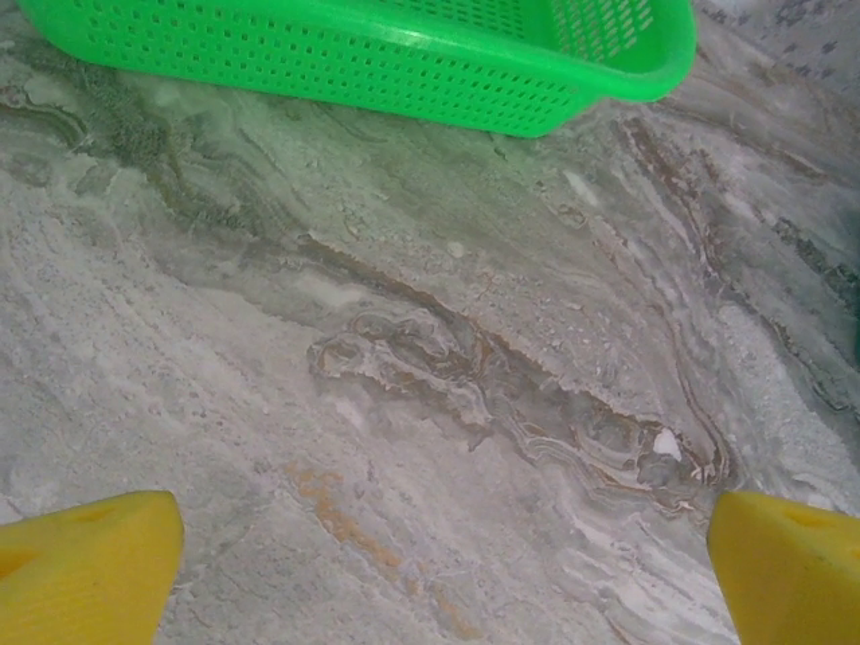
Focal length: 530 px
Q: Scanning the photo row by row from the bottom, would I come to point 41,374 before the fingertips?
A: no
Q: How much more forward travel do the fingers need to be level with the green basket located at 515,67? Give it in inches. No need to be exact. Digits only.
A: 8
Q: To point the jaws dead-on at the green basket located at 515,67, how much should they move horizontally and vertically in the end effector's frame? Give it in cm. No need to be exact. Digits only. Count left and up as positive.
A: (-3, 7)
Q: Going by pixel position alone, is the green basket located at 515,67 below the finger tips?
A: no
